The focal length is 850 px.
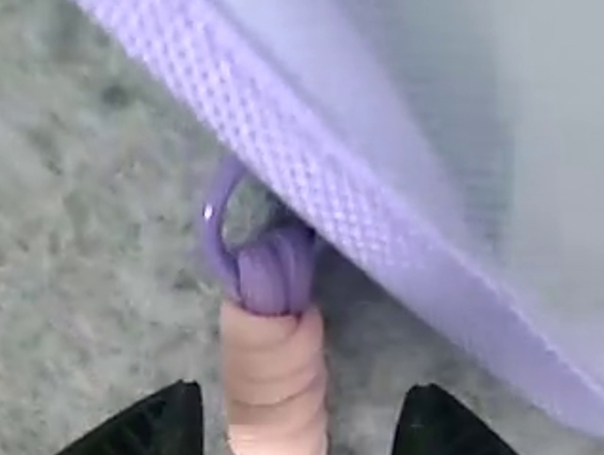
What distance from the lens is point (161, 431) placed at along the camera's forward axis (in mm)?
116

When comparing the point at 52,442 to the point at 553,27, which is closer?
the point at 553,27

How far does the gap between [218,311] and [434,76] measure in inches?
1.88

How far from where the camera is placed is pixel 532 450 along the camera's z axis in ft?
0.473

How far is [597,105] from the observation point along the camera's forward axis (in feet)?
0.386

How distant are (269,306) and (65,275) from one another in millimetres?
33

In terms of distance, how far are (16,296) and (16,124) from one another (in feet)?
0.093

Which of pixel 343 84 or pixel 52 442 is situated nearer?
pixel 343 84

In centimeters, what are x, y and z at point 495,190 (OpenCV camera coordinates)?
(2.7, -0.5, 12.3)

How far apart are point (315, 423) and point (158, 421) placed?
0.024 meters

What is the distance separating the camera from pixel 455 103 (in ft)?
0.385

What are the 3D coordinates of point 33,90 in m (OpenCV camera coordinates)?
(-0.036, -0.019, 0.116)

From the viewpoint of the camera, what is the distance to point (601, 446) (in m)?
0.144

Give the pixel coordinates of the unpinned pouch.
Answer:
(523,86)

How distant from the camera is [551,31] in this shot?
0.372 feet

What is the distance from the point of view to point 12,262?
128mm

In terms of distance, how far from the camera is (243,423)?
123mm
